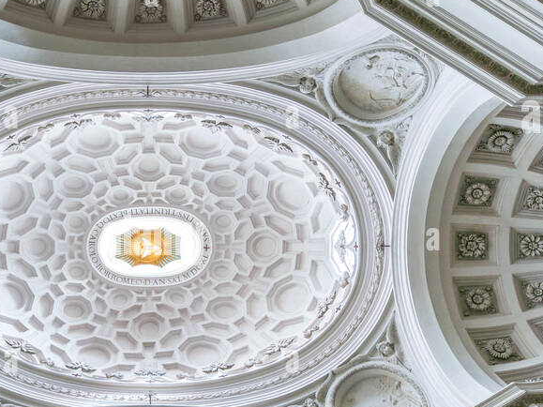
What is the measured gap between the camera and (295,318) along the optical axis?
25203 millimetres

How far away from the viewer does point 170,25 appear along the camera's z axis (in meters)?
19.6

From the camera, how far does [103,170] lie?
25.5m

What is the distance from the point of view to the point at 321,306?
2322cm

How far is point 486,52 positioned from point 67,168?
15867 mm

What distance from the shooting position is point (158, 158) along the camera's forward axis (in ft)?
84.1

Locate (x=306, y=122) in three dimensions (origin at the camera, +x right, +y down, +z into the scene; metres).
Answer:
(0.87, -2.19, 20.61)

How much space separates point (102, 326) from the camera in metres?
25.5

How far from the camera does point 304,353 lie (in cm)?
2145

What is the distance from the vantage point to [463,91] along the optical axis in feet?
61.3

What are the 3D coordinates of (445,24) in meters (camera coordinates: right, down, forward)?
(2.87, -2.98, 13.31)

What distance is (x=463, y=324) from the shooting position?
2034 cm

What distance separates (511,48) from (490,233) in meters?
8.89

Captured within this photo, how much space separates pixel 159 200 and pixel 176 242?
6.59ft

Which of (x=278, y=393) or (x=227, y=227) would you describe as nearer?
(x=278, y=393)

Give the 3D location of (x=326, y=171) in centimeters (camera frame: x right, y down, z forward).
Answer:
(152, -89, 2161)

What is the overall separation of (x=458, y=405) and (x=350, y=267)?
18.7 feet

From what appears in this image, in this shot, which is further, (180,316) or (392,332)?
(180,316)

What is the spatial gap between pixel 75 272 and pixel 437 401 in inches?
536

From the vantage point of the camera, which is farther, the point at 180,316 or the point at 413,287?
the point at 180,316

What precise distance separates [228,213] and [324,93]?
782 centimetres
